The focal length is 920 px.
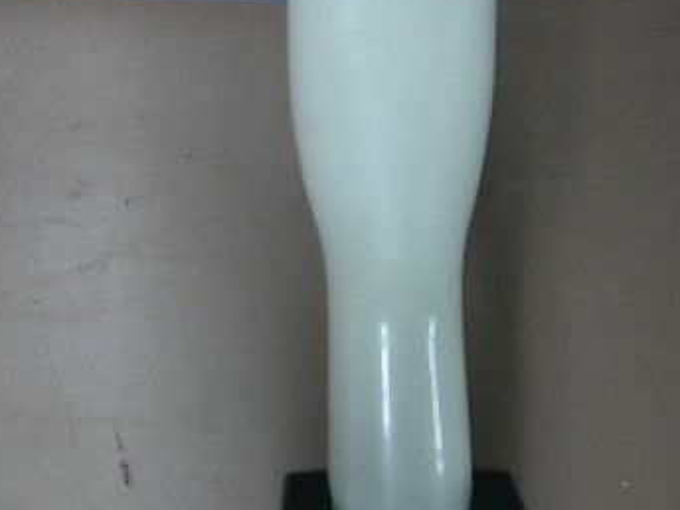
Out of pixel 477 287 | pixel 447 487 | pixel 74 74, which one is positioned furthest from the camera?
pixel 477 287

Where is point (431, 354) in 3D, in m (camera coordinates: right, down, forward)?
(0.016, 0.017, 0.159)

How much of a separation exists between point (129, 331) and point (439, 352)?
228 mm

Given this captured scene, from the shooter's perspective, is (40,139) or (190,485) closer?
(40,139)

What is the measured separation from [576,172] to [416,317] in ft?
0.711

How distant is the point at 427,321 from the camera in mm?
159

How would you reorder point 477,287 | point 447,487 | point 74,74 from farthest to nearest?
1. point 477,287
2. point 74,74
3. point 447,487

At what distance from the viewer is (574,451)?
0.382 meters

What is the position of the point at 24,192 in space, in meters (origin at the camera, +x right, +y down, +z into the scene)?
(-0.121, -0.024, 0.351)

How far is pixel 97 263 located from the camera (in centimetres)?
35.8

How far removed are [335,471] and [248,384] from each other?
21.4cm

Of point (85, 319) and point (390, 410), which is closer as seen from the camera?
point (390, 410)

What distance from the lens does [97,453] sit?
1.229 ft

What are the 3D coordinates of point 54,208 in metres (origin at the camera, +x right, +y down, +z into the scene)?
(-0.110, -0.018, 0.352)

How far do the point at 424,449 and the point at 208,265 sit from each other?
8.47 inches

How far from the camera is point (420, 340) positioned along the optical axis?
15.9cm

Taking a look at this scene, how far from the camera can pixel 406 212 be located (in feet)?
0.525

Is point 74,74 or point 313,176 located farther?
point 74,74

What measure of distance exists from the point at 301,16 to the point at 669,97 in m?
0.229

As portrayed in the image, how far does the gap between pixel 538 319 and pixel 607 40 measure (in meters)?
0.112

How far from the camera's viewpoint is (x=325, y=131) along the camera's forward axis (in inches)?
6.45

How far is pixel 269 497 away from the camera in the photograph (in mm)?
381

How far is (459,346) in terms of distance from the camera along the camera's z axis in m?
0.163
